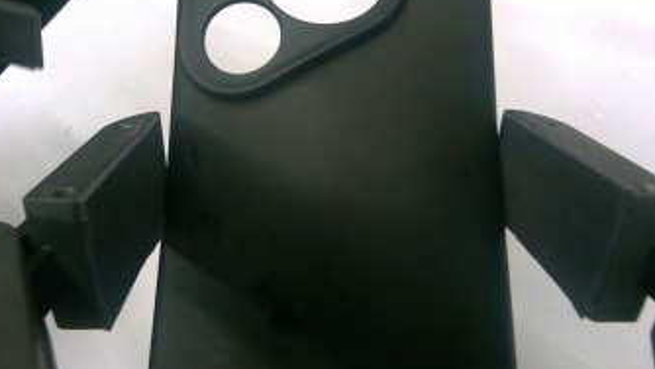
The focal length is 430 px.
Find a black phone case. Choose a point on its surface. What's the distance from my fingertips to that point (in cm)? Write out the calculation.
Where the fingertips would meet: pixel (333, 169), depth ≈ 11.2 cm
Black phone case: pixel (332, 275), depth ≈ 8.4 cm
Ahead = object depth − fingertip depth = 8.4 − 11.2 = -2.8 cm
Right of the fingertips ≈ -0.2 cm
Down from the fingertips ≈ 1.9 cm
Total distance = √(ahead² + right² + down²) = √((-2.8)² + (-0.2)² + 1.9²) = 3.4 cm
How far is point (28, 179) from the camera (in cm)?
32.0
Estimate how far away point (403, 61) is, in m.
0.091
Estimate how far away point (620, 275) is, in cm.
6.8
